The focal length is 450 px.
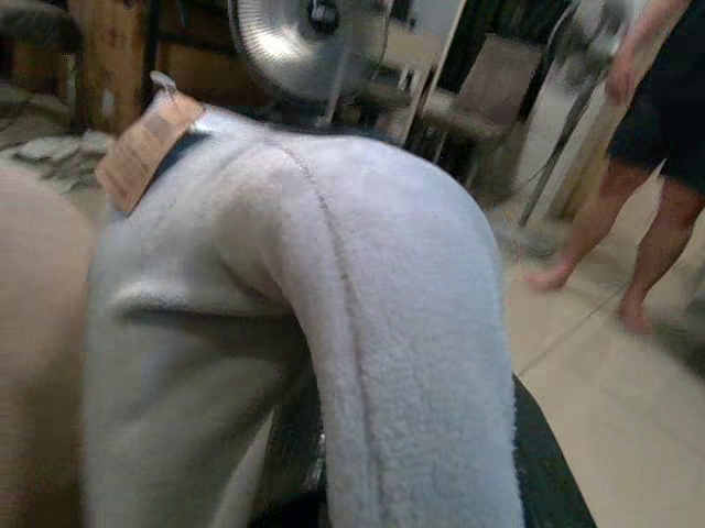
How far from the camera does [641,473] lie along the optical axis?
0.990 metres

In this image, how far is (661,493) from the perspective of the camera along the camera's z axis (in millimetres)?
972

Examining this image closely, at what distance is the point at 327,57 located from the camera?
3.561 feet

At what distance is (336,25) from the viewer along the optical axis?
1.072m

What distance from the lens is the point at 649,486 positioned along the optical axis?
975 mm

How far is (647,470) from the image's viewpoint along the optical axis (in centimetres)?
99.7
